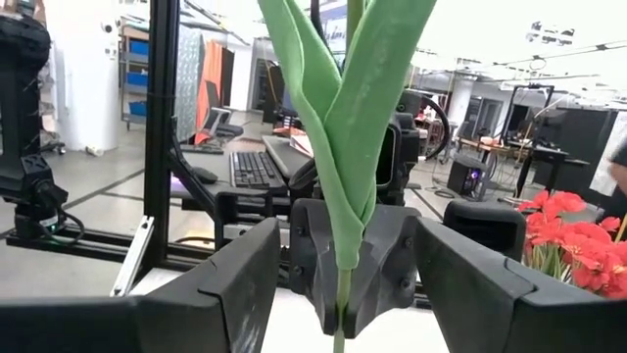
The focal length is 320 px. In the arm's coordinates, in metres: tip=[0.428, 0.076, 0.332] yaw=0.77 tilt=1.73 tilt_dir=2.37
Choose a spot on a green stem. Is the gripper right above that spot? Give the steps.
Green stem: at (345, 274)
Where the gripper would land: (348, 238)
Offset right in the image ~ 0.002 m
Offset up in the image ~ 0.004 m
Image right, in the arm's axes = (cos(yaw), sin(yaw)) = (cos(0.77), sin(0.77)) = (0.718, 0.696)
Image up, in the arm's axes = (-sin(yaw), cos(yaw)) = (-0.696, 0.718)
Move = offset right * image right + offset up * image up = 0.002 * (0.718, 0.696) + 0.004 * (-0.696, 0.718) = (-0.001, 0.004) m
Target = tip + move = (0.428, 0.076) + (-0.001, 0.004) = (0.427, 0.080) m
Distance to move = sqrt((-0.001)**2 + 0.004**2) = 0.004 m
Lined up (within 0.02 m)? 0.004 < 0.02, so yes
